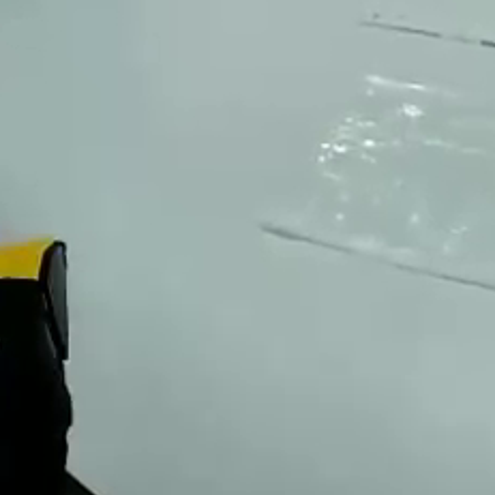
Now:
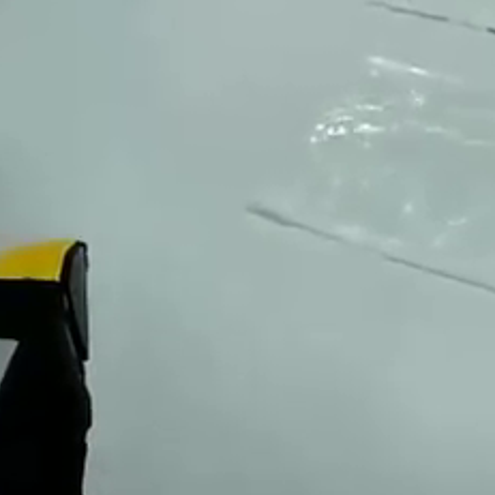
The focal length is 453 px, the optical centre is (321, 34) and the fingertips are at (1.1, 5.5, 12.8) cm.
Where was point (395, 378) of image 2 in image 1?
[414, 381]
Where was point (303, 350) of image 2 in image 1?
[320, 358]
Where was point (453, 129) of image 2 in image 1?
[452, 141]
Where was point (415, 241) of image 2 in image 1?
[424, 250]
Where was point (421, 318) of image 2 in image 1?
[435, 323]
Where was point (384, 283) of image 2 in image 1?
[397, 291]
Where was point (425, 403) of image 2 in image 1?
[446, 405]
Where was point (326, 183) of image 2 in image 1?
[333, 199]
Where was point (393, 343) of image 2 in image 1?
[410, 348]
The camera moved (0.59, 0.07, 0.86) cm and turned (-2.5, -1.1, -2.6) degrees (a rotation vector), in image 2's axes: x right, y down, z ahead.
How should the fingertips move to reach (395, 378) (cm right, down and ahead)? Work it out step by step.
Match in image 1: (414, 381)
Lens distortion: too large to triangulate
Depth by eye ~ 16.9 cm
Right of the camera ~ 3.6 cm
Down from the camera ~ 16.5 cm
From the fingertips = (right, down, depth) - fingertips = (3.6, 16.5, 16.9) - (1.1, 5.5, 12.8) = (2.5, 11.0, 4.1) cm
Would the fingertips close on that exact spot? no
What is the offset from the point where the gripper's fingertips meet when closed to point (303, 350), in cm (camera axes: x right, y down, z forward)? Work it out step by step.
Match in image 1: (320, 358)
Lens distortion: too large to triangulate
Depth by eye ~ 18.4 cm
Right of the camera ~ -0.9 cm
Down from the camera ~ 15.6 cm
From the fingertips = (right, down, depth) - fingertips = (-0.9, 15.6, 18.4) - (1.1, 5.5, 12.8) = (-2.0, 10.1, 5.6) cm
Would the fingertips close on that exact spot? no
